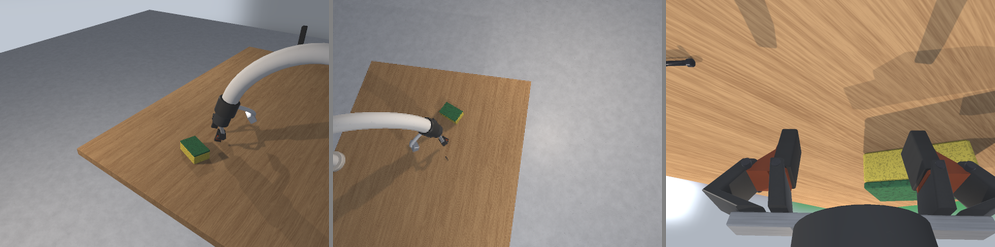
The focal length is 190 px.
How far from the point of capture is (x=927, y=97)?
121 millimetres

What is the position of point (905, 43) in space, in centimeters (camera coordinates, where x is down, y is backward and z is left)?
(-3.9, -9.0, -3.6)

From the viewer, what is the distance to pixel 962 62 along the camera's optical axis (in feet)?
0.32

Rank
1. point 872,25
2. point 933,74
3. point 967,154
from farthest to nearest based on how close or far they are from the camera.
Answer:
point 967,154 > point 933,74 > point 872,25

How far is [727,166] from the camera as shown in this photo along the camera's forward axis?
0.875ft

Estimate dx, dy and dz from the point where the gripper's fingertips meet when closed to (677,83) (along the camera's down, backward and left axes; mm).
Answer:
(-39, -4, 115)

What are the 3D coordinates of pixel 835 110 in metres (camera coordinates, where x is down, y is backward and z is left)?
(-0.010, -0.139, -0.003)

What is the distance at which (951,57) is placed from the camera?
96 mm

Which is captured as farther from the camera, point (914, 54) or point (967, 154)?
point (967, 154)

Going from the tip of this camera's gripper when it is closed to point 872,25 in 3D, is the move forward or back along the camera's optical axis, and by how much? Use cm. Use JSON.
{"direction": "back", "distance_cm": 3.6}

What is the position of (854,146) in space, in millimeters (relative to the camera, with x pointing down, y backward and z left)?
(23, -188, -24)

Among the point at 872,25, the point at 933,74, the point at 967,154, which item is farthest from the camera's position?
the point at 967,154

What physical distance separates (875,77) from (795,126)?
82 mm

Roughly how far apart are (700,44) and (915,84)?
12.1cm

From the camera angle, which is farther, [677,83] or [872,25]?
[677,83]

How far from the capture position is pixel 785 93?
0.13m

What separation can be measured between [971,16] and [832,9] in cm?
5.8

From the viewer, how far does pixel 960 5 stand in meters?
0.07

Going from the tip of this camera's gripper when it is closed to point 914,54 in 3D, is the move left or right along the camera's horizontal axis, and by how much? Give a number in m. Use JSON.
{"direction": "right", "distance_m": 0.029}

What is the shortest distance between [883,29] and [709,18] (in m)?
0.08

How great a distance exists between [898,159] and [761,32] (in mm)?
152

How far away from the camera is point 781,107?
0.461 ft

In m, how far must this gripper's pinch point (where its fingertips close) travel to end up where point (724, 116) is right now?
0.11

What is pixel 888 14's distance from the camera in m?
0.08

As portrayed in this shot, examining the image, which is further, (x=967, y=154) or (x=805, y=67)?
(x=967, y=154)

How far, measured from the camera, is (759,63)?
10.7cm
